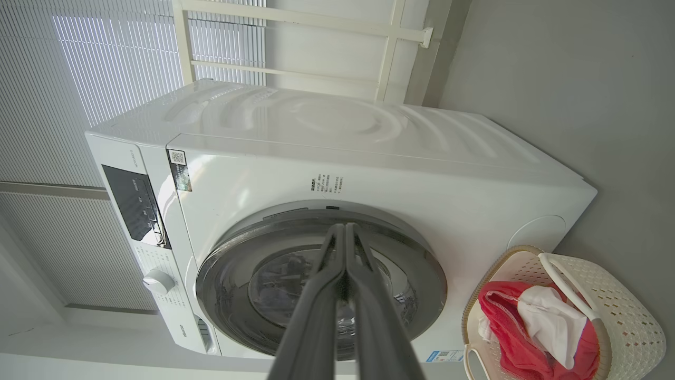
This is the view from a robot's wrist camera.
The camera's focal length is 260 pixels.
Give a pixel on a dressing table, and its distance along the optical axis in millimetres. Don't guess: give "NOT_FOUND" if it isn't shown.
NOT_FOUND

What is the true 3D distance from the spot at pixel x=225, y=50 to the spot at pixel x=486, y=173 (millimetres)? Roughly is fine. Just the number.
1285

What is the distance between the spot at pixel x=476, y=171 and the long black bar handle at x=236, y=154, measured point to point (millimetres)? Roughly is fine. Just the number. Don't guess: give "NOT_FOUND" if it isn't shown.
NOT_FOUND

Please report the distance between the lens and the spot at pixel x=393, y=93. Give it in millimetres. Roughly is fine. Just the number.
1298

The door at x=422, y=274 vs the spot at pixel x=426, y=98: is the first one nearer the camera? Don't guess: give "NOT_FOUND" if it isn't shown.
Yes

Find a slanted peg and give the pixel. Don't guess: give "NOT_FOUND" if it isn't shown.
NOT_FOUND

